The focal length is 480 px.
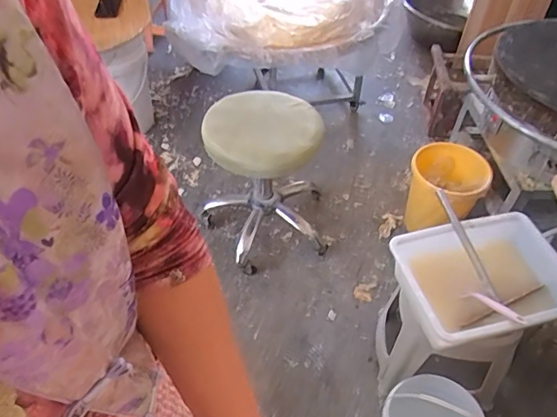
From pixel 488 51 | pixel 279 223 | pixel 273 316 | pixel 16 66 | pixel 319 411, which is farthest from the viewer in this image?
pixel 488 51

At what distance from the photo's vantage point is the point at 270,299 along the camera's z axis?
147.6cm

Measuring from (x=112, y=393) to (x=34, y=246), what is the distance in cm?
9.4

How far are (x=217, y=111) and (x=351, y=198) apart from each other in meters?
0.64

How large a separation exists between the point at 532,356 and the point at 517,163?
53.7 centimetres

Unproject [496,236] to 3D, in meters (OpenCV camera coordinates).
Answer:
(0.508, 0.068, 1.103)

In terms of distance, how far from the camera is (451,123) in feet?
6.28

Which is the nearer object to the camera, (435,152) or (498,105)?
(498,105)

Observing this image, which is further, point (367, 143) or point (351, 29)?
point (367, 143)

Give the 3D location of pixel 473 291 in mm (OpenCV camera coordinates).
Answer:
(435, 186, 1043)

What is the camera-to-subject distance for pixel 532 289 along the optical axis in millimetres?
1047

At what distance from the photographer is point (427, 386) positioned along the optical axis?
1030 mm

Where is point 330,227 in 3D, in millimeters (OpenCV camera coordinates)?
(188, 70, 1686)

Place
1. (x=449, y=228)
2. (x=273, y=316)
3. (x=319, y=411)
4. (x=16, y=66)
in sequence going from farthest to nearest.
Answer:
(x=273, y=316), (x=319, y=411), (x=449, y=228), (x=16, y=66)

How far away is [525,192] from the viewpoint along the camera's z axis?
1322 millimetres

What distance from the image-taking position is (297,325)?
4.636 feet

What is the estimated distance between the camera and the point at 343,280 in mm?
1532

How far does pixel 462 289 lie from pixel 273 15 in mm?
1205

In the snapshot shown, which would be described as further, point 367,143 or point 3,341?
point 367,143

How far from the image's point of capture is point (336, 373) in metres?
1.32

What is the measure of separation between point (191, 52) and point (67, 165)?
174.0 cm

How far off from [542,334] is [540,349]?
8.1 cm

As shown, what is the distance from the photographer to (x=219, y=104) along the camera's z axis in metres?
1.41
